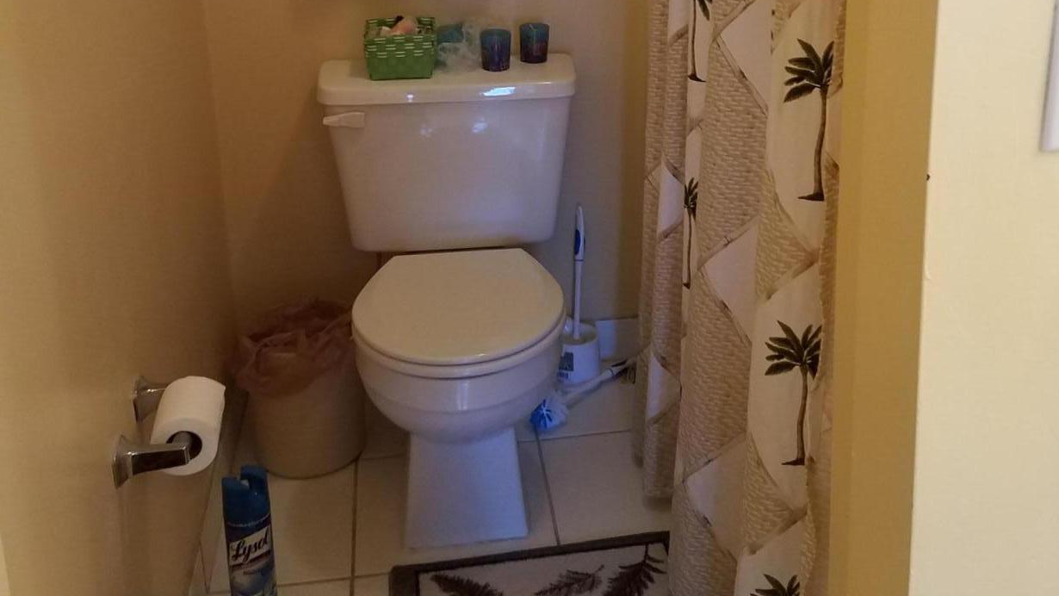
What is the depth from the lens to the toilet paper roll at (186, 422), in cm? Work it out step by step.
Opposite edges: (187, 376), (187, 476)
True span across the view ≈ 12.3 cm
Apparent span = 476 − 376 = 100 px
Focal length ≈ 1290 px
Distance from the camera = focal length × true span / apparent span = 1290 × 12.3 / 100 = 158.7 cm
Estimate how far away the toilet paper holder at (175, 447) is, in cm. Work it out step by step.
Opposite edges: (146, 382), (146, 474)
True span across the view ≈ 11.6 cm
Apparent span = 474 − 382 = 92 px
Distance from the camera = focal length × true span / apparent span = 1290 × 11.6 / 92 = 162.7 cm
